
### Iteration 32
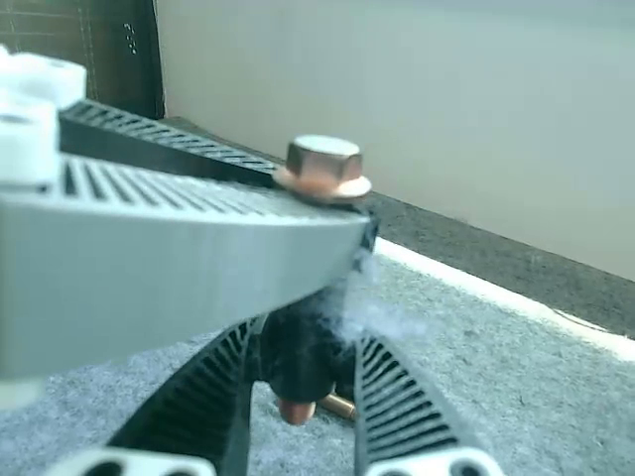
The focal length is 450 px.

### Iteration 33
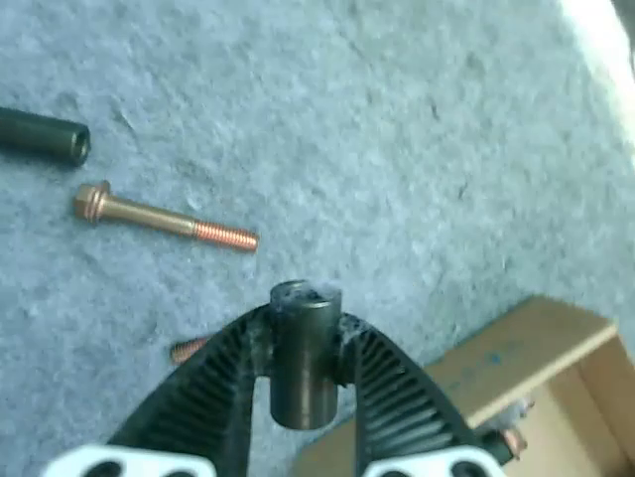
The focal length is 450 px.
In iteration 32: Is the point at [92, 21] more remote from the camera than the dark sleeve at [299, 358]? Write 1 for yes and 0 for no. 1

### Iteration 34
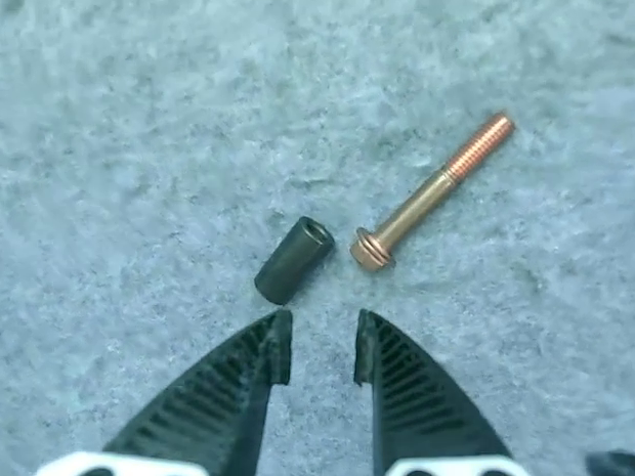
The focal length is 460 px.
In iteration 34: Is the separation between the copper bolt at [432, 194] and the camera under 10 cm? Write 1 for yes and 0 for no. 0
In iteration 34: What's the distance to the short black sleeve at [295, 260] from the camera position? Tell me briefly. Around 18.2 cm.

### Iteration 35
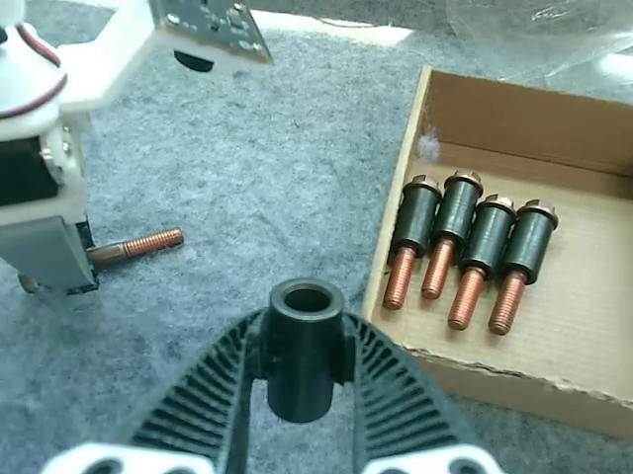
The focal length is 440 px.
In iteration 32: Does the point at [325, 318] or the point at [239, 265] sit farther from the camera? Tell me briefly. The point at [325, 318], it's more distant.

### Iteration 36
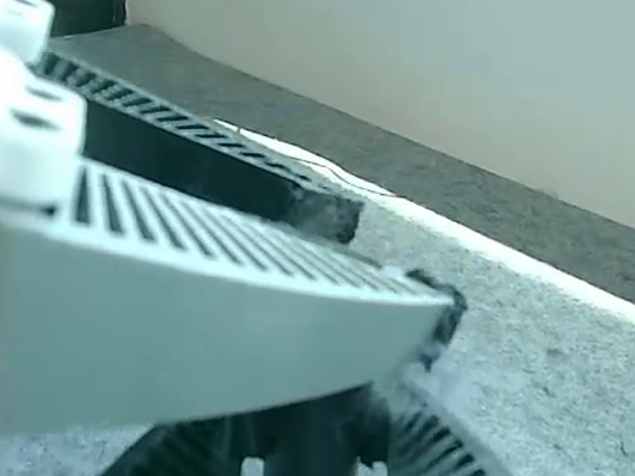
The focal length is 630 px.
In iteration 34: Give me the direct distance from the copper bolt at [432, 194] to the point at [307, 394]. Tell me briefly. Roughly 10.9 cm in a straight line.
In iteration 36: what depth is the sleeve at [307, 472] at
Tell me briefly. About 11.4 cm.
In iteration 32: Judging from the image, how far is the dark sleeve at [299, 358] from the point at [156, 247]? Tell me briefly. About 6.4 cm.
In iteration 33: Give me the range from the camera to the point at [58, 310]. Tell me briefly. 19.3 cm from the camera.
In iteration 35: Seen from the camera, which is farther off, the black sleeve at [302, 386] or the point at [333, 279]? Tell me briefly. Looks like the point at [333, 279].
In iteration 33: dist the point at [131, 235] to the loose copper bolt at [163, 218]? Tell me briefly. ~1.8 cm
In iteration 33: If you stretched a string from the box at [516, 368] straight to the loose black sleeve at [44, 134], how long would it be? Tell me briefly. About 21.0 cm.
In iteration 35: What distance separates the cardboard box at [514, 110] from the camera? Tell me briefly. Maybe 24.2 cm.
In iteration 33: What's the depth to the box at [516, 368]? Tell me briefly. Somewhere near 19.0 cm.
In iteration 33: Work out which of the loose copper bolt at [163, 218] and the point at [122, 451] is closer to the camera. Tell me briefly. I'd say the point at [122, 451].
